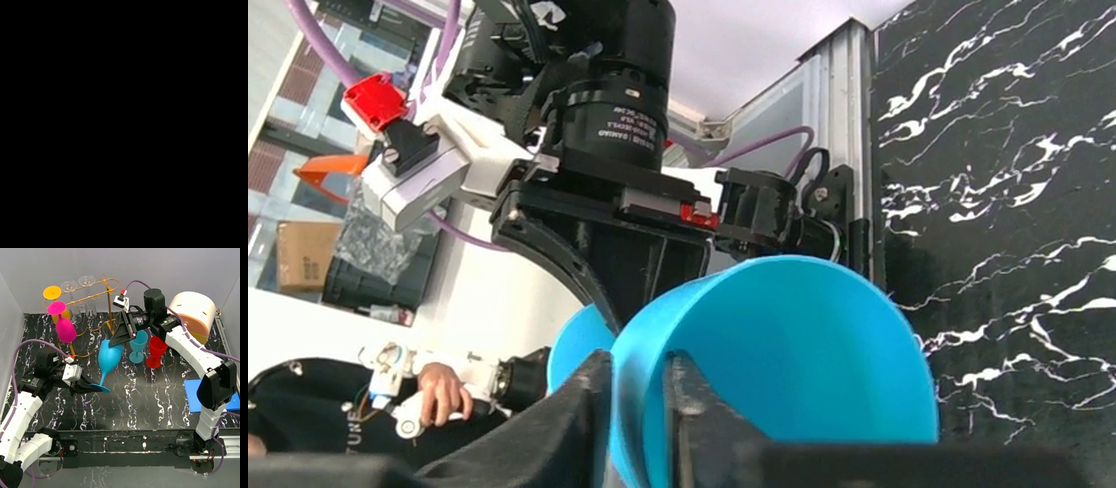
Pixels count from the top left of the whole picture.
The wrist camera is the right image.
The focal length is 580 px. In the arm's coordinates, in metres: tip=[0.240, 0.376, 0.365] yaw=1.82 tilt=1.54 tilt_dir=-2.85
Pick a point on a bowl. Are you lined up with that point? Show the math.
Bowl: at (796, 352)
Going straight down, the gripper lands at: (835, 422)
Gap right in the image ≈ 0.002 m
Gap up in the image ≈ 0.020 m
Image right, in the arm's axes = (cos(yaw), sin(yaw)) = (cos(1.82), sin(1.82)) = (-0.247, 0.969)
Image up, in the arm's axes = (-sin(yaw), cos(yaw)) = (-0.969, -0.247)
Move = gap right × image right + gap up × image up = 0.002 × (-0.247, 0.969) + 0.020 × (-0.969, -0.247) = (-0.020, -0.003) m
Target = tip + move = (0.240, 0.376) + (-0.020, -0.003) = (0.220, 0.373) m
Distance to move = √((-0.020)² + (-0.003)²) = 0.02022 m
Lined up (within 0.02 m)? 0.02022 ≥ 0.02, so no
